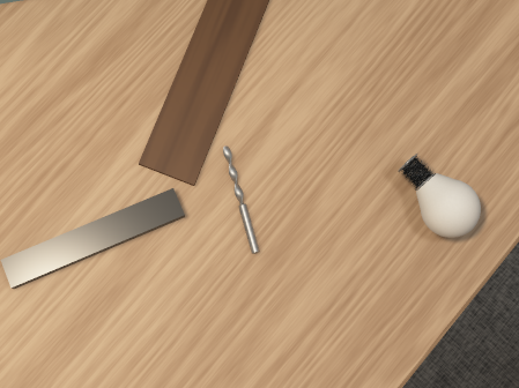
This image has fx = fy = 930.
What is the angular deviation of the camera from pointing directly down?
11 deg.
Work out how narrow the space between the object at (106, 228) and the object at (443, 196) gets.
11cm.
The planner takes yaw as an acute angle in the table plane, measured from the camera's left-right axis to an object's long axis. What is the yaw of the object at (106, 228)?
24 deg.
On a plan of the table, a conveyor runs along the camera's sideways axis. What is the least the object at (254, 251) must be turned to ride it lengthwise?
74 deg.
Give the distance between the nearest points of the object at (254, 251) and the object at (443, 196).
8cm.
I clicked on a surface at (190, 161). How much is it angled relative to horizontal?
0 deg.
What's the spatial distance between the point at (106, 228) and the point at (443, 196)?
17cm.
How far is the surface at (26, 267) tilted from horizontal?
0 deg.
